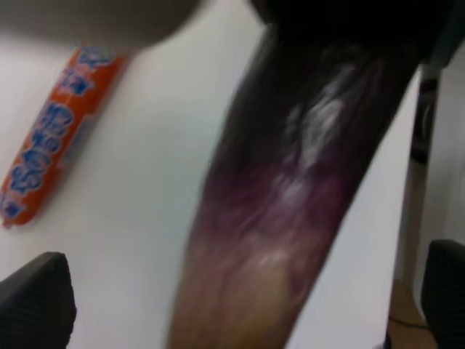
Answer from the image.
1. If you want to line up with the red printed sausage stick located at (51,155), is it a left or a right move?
Looks like left.
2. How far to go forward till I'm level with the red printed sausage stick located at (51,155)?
6.2 inches in the pointing direction.
